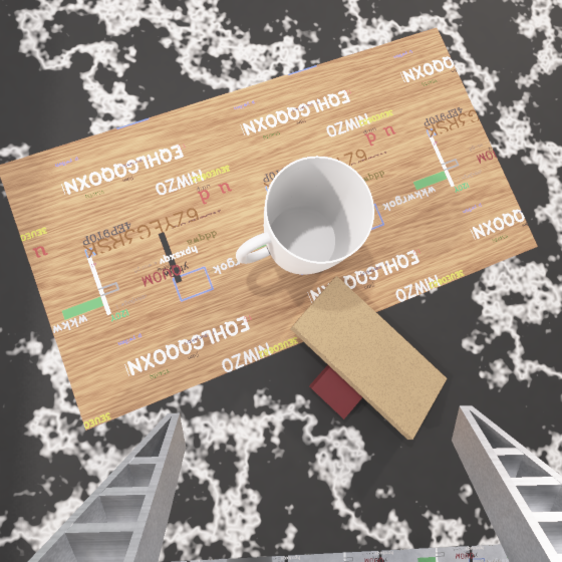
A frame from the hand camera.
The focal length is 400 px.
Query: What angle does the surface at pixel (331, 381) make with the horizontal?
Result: approximately 0 degrees
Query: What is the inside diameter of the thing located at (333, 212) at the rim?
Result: approximately 9.0cm
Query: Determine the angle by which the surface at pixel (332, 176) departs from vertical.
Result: approximately 1 degree
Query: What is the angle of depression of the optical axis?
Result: approximately 81 degrees
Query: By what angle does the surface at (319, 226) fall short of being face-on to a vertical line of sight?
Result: approximately 0 degrees
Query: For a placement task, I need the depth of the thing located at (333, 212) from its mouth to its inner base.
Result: approximately 11.3cm
